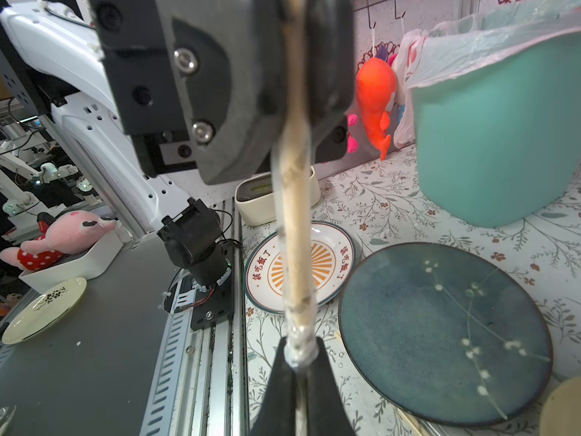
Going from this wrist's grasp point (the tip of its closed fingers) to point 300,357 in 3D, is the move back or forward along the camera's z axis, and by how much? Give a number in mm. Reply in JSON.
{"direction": "back", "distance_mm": 20}

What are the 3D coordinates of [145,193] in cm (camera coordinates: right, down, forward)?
(-20.8, -3.4, 36.1)

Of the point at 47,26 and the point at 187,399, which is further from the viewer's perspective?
the point at 187,399

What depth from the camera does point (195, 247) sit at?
1.267ft

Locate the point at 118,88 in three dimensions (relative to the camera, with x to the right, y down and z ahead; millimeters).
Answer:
(-61, -43, 88)

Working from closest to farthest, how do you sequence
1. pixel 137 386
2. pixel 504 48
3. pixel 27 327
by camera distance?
pixel 504 48, pixel 137 386, pixel 27 327

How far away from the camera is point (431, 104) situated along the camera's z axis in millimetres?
351

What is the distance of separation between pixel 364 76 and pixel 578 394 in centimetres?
60.5

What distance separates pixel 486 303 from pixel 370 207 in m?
0.27

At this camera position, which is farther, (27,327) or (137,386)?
(27,327)

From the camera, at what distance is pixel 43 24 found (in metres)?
0.25

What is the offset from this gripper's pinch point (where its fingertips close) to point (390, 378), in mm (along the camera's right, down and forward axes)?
(101, 108, 158)

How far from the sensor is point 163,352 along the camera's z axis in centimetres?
39.2

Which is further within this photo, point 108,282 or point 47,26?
point 108,282

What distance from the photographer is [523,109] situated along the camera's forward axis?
26.7 cm

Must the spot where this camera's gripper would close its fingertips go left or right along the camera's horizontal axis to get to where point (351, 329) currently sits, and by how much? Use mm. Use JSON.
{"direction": "right", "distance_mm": 71}

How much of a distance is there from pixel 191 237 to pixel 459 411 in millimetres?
373

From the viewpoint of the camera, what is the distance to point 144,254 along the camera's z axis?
2.095 feet

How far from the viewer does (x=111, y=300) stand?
1.755ft

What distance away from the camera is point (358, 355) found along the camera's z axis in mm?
277

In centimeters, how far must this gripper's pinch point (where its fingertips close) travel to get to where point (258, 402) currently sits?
25.6

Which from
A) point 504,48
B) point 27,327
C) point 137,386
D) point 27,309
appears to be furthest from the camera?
point 27,309

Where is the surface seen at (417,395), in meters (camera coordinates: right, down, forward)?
(0.124, 0.161, 0.234)

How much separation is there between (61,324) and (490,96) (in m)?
0.82

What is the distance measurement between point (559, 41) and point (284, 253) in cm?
35.6

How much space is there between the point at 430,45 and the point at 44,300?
89.3 cm

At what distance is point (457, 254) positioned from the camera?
333 millimetres
